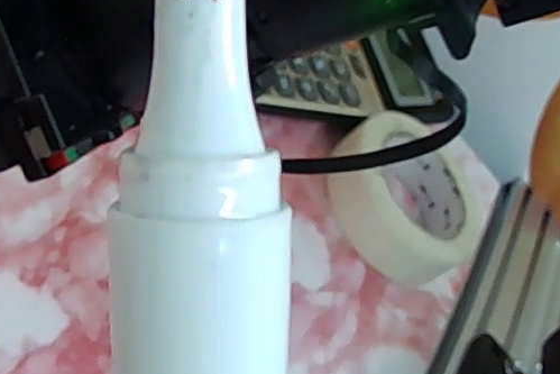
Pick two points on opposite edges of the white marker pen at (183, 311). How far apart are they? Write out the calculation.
Physical span ≈ 1.4 cm
Edge pixels: (111, 311), (290, 311)
Span in pixels = 290 - 111 = 179 px
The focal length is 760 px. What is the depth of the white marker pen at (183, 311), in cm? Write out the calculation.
Depth = focal length · physical span / span in pixels = 760 · 1.4 / 179 = 5.9 cm
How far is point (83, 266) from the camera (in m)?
0.359
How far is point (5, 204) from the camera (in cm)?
35.2
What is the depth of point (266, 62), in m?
0.210
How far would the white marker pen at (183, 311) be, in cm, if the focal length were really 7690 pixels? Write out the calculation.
Depth = focal length · physical span / span in pixels = 7690 · 1.4 / 179 = 60.1 cm
